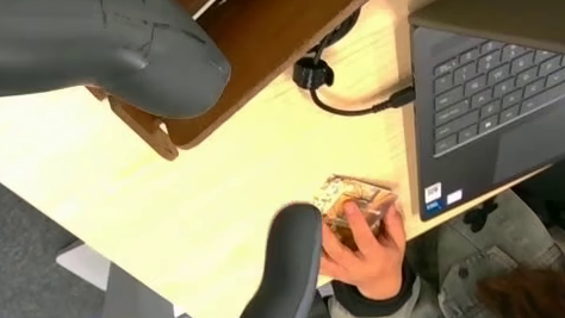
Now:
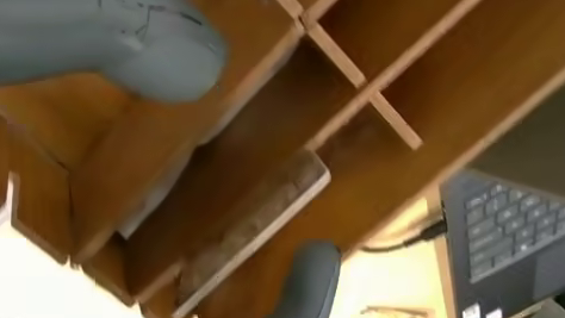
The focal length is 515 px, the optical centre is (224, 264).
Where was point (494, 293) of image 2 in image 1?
[456, 173]
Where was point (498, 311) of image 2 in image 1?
[459, 192]
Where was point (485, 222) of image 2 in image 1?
[453, 92]
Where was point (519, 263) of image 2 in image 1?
[483, 141]
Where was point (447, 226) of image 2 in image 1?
[415, 94]
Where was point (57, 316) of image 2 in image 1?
[30, 158]
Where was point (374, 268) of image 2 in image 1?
[343, 135]
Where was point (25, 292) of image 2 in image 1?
out of view
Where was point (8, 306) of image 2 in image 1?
out of view
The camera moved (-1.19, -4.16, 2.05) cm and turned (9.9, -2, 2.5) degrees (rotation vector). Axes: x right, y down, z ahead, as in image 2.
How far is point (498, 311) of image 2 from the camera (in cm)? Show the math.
Match in image 1: (459, 192)
Lens distortion: small
With the camera's turn undone = (459, 192) rotated by (-9.9, 2, -2.5) degrees = (477, 270)
Shift in y = 270 - 311 = -41 px
Pixels from centre = 270 - 264 = 6 px
Depth = (focal length × move down - pixels from centre × move ahead) / shift = (515 × (-4.16) - 6 × 2.05) / (-41) = (-2142.4 - 12.3) / (-41) = -2154.7 / (-41) = 52.6 cm
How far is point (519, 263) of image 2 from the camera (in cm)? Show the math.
Match in image 1: (483, 141)
Lens distortion: small
With the camera's turn undone = (483, 141) rotated by (-9.9, 2, -2.5) degrees = (495, 219)
Shift in y = 219 - 263 = -44 px
Pixels from centre = 219 - 264 = -45 px
Depth = (focal length × move down - pixels from centre × move ahead) / shift = (515 × (-4.16) - (-45) × 2.05) / (-44) = (-2142.4 - (-92.25)) / (-44) = -2050.15 / (-44) = 46.6 cm
